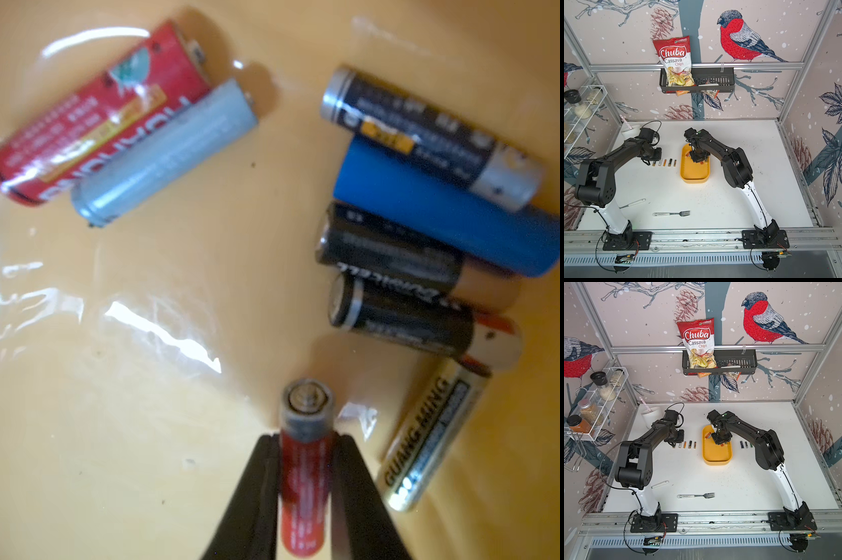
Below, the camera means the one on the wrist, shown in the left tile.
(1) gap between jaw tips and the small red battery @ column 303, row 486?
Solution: 0.008m
